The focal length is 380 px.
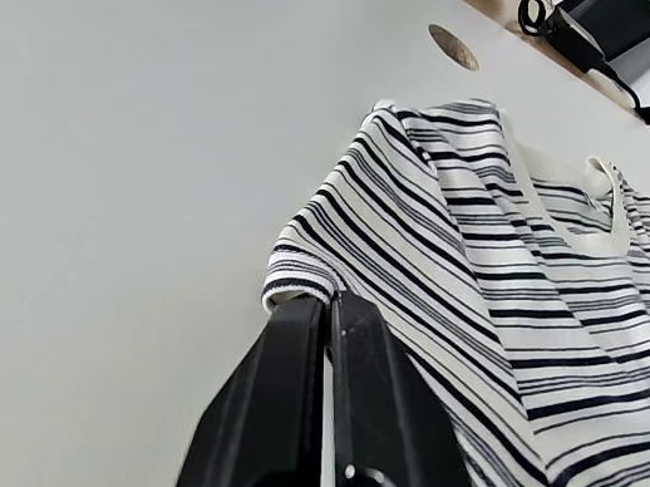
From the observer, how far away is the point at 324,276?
117 millimetres

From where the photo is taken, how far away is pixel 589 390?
148mm

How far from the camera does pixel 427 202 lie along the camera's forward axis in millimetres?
170

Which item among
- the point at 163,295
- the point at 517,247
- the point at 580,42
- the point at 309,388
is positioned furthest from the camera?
the point at 580,42

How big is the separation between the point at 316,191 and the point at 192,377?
0.08 meters

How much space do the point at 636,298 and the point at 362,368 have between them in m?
0.23

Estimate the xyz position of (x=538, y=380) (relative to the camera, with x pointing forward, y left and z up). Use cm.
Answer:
(14.0, -8.3, -5.3)

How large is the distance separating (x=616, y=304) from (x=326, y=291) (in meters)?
0.18

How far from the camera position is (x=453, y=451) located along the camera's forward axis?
5.3 centimetres

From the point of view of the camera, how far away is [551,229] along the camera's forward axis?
210 millimetres

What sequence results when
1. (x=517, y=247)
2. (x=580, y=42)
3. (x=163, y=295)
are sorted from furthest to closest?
1. (x=580, y=42)
2. (x=517, y=247)
3. (x=163, y=295)

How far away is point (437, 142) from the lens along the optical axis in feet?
0.65

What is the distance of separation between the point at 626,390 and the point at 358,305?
0.16 m

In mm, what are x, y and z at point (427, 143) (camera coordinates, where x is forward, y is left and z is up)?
(196, -52, 50)

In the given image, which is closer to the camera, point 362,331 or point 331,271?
point 362,331

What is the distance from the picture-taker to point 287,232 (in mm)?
134

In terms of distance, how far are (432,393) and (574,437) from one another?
0.369 feet

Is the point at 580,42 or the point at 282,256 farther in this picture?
the point at 580,42

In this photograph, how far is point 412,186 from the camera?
0.17 metres

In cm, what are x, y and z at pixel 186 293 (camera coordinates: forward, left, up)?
(11.0, 4.0, -1.4)

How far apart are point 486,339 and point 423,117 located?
5.22 inches

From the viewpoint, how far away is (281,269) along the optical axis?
0.12 meters
